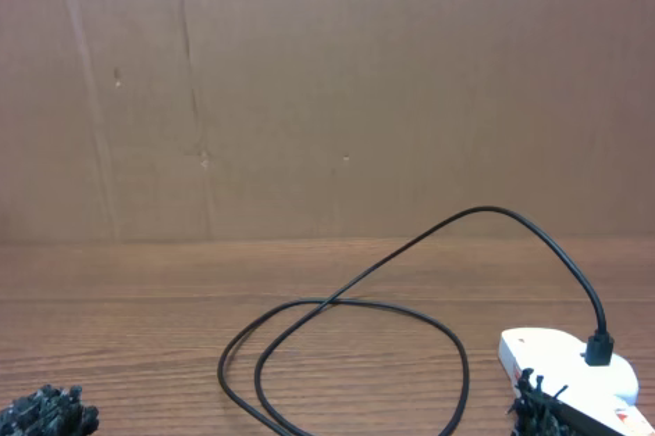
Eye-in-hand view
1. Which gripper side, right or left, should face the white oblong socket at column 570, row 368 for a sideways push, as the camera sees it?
right
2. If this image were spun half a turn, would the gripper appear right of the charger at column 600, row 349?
yes
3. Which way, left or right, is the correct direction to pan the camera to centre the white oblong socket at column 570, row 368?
right
